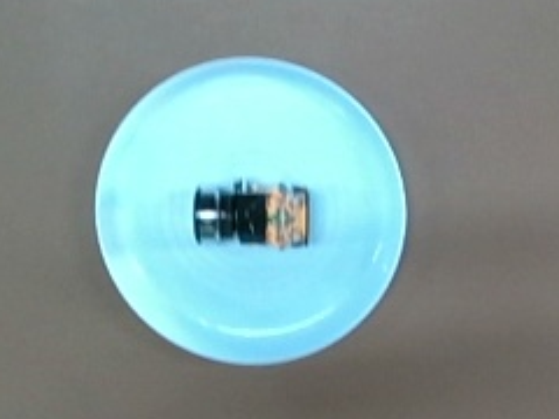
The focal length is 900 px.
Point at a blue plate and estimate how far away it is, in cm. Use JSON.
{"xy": [229, 119], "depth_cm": 54.2}
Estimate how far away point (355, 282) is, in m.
0.56
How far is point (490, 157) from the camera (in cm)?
55.6
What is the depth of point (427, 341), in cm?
57.7
